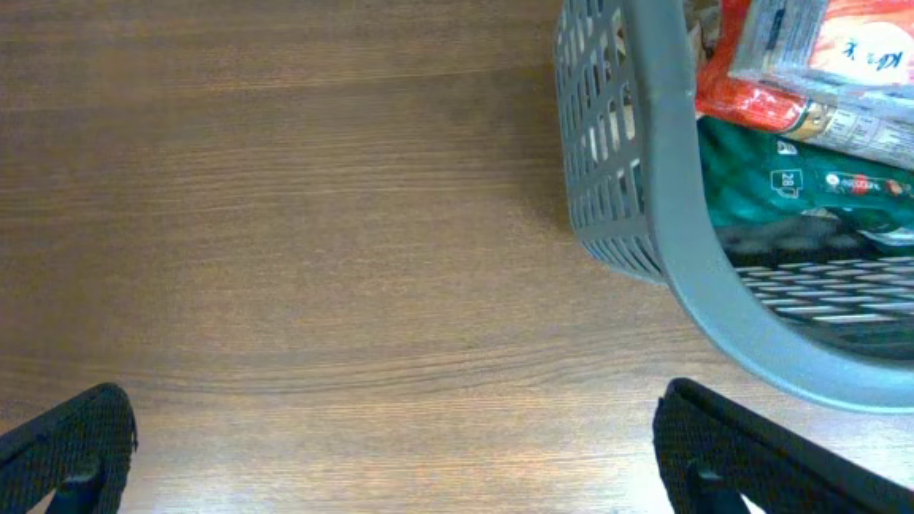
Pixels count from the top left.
For the fingers to line up with the green packet, the hand should shift 24.0 centimetres right.
